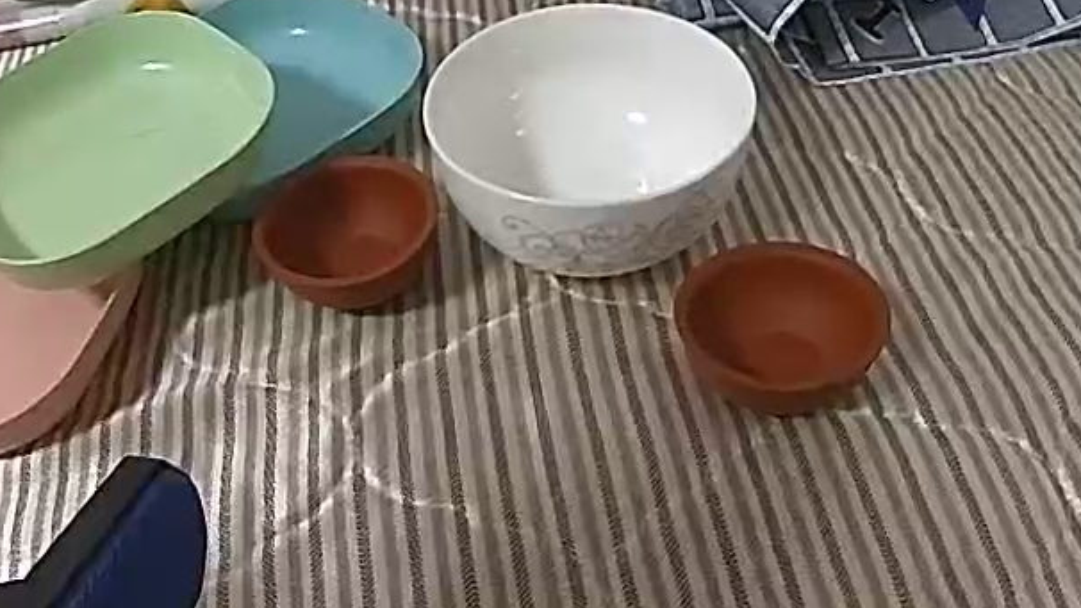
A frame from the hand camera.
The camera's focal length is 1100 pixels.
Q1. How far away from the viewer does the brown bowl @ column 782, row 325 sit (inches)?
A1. Approximately 15.0 in.

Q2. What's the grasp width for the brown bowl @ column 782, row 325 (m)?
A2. Approximately 0.072 m.

